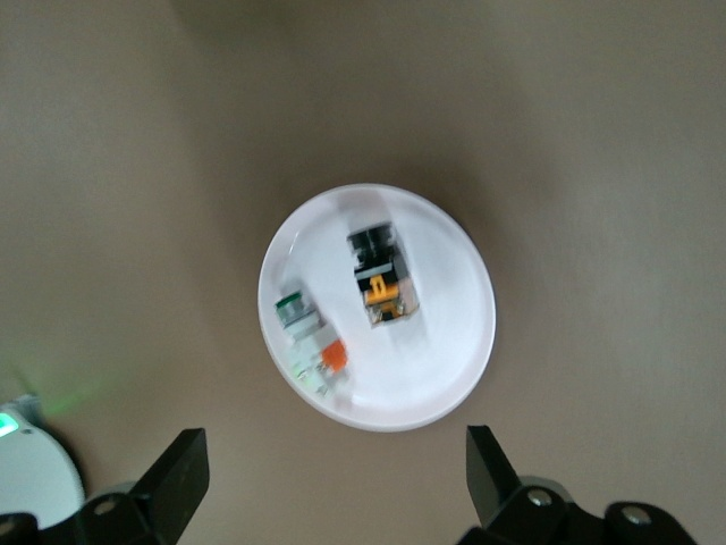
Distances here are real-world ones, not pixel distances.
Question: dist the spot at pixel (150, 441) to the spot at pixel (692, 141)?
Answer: 20.4 in

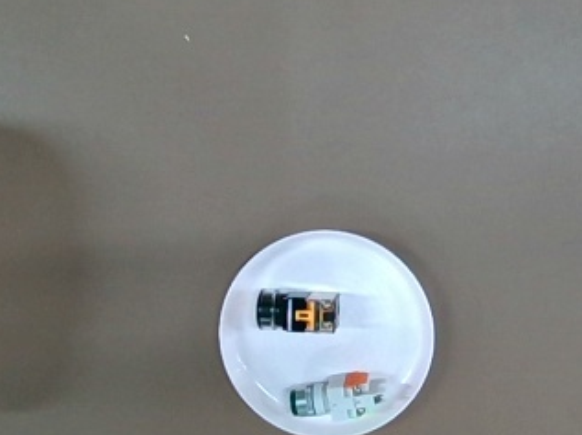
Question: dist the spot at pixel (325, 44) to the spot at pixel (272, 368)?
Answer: 11.0 in

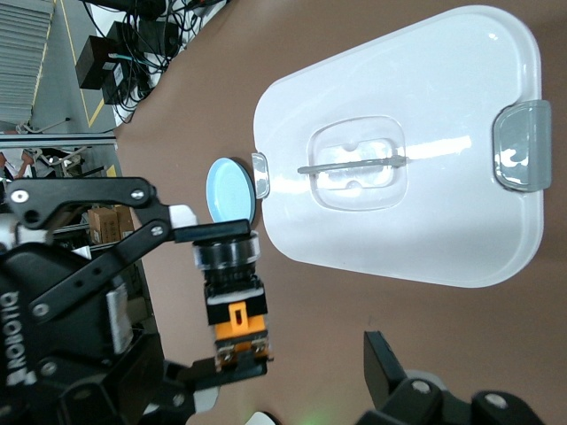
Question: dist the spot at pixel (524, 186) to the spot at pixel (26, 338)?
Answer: 13.1 in

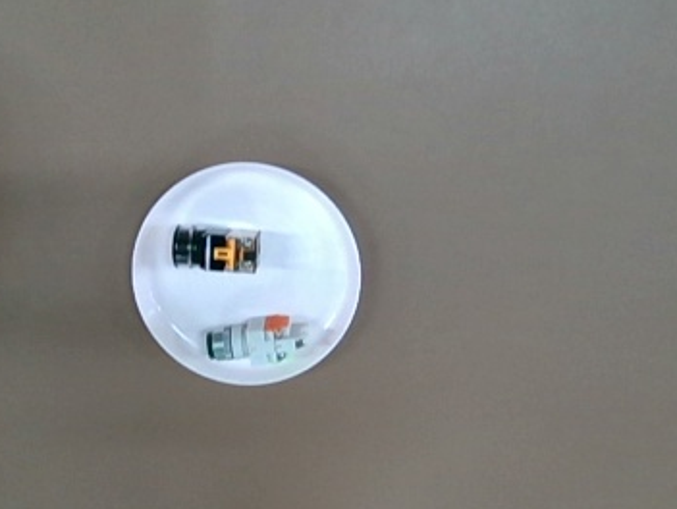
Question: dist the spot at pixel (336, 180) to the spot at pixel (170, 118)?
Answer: 5.5 in

